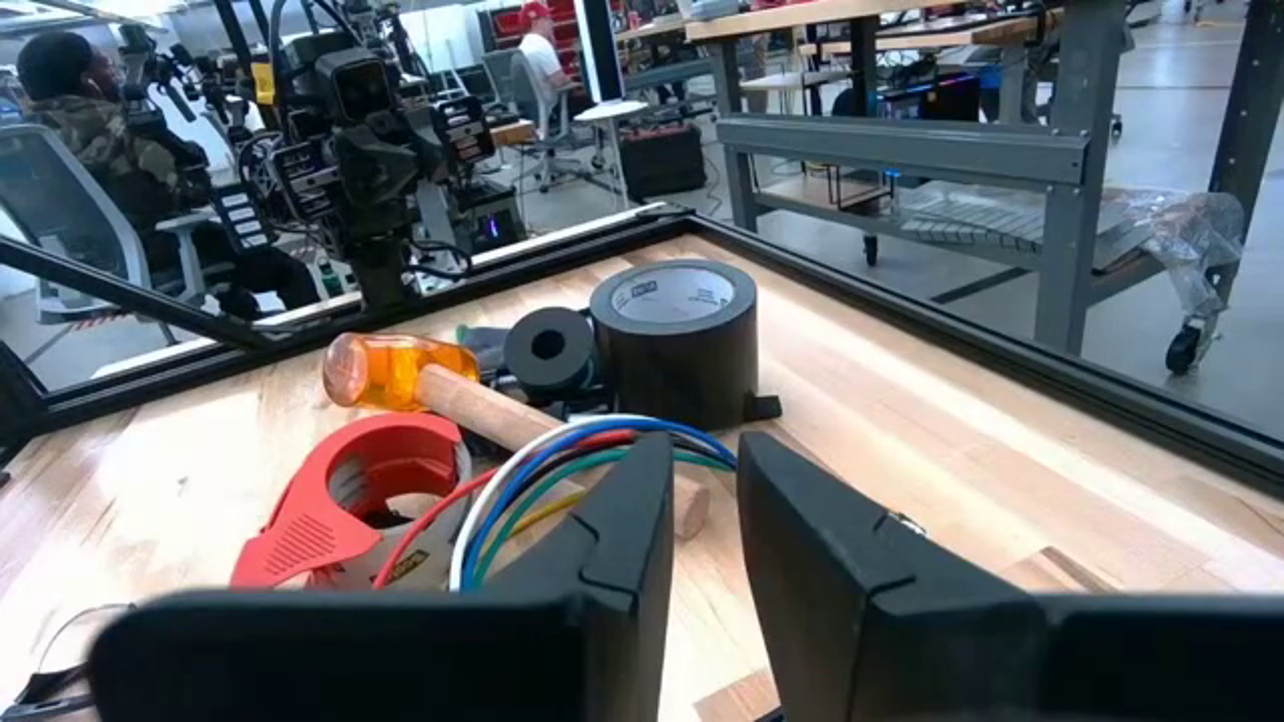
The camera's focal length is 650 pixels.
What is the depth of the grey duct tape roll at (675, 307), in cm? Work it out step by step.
Actual size ~ 9.4 cm
Edge pixels: (604, 363), (756, 332)
Size in the image = sqrt((756 - 604)**2 + (363 - 332)**2) = 155 px
Depth = focal length * actual size / size in the image = 650 * 9.4 / 155 = 39.4 cm
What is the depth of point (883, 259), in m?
2.905
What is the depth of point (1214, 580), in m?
0.257
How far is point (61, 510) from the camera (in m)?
0.495
